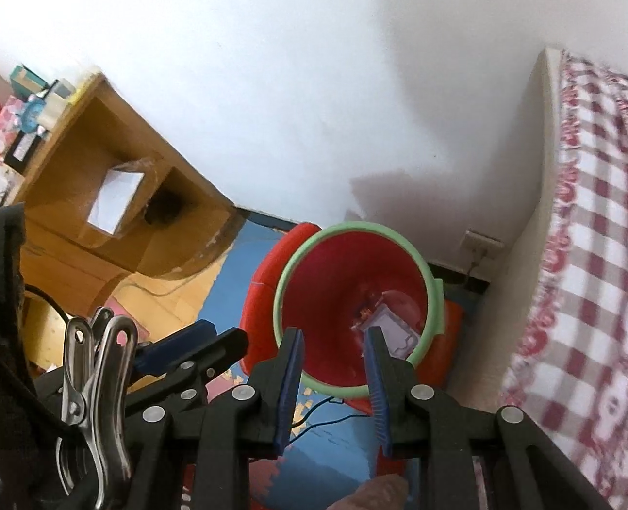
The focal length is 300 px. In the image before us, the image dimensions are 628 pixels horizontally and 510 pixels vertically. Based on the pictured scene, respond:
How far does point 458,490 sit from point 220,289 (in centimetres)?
111.9

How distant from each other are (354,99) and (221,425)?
14.65 inches

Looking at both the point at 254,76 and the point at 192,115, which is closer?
the point at 254,76

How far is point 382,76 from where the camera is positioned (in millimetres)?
283

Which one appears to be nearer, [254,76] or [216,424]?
[216,424]

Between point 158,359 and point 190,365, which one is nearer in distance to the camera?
point 190,365

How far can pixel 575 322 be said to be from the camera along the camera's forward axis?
0.279 feet

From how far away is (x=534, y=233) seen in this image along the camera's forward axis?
0.286 meters

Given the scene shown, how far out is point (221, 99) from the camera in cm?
45.4

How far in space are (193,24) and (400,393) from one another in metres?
0.451

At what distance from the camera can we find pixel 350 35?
246 millimetres

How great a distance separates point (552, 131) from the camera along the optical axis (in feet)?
0.403

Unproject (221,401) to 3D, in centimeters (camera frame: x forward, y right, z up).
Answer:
(7.4, -2.7, -4.1)

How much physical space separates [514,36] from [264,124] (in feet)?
1.363

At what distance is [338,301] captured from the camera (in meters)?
0.595

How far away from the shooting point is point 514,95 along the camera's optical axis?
213 mm

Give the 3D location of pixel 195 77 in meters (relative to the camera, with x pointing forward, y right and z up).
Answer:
(0.412, -0.205, 0.297)
